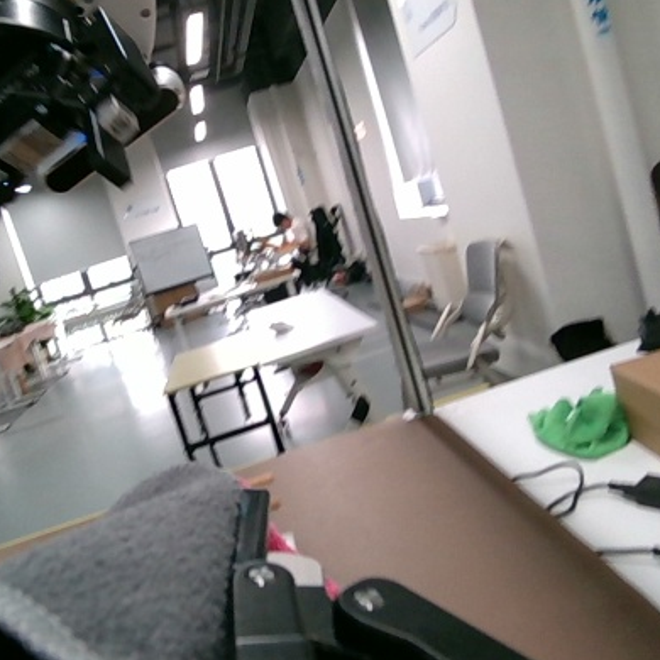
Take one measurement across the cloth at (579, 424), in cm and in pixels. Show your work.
Physical size ≈ 9.1 cm
Endpoints: (573, 406), (590, 457)
Size in pixels = √((590 − 573)² + (457 − 406)²) = 54 px
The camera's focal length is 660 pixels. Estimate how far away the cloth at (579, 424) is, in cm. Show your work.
Distance from the camera = focal length × physical size ÷ size in pixels = 660 × 9.1 ÷ 54 = 111.2 cm
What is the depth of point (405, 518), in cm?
104.5
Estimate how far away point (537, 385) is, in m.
1.437
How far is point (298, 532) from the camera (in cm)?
110.2
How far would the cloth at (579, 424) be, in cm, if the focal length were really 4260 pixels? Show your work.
Distance from the camera = focal length × physical size ÷ size in pixels = 4260 × 9.1 ÷ 54 = 717.9 cm
